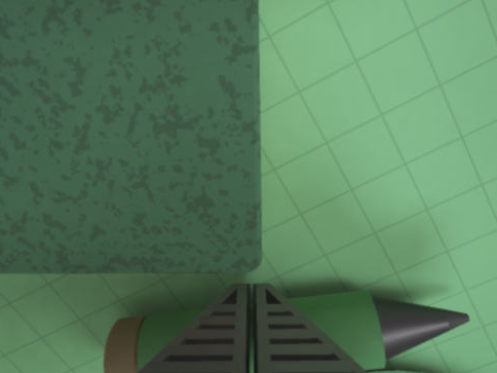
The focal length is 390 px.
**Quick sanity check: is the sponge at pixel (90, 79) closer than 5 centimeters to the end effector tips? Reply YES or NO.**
NO

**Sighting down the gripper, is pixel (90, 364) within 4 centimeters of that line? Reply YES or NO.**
NO

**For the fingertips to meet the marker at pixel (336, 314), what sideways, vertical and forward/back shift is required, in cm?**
right by 2, down by 0 and back by 1

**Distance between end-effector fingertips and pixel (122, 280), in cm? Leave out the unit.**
4

